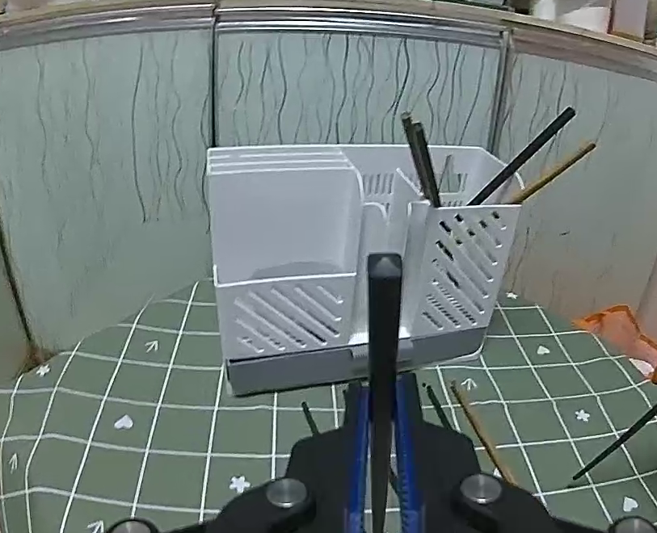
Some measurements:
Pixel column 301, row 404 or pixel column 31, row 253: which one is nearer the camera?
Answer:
Pixel column 301, row 404.
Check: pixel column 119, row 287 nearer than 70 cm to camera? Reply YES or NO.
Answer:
NO.
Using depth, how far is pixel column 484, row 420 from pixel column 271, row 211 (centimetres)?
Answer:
~23.9 cm.
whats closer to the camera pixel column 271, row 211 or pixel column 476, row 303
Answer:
Pixel column 271, row 211.
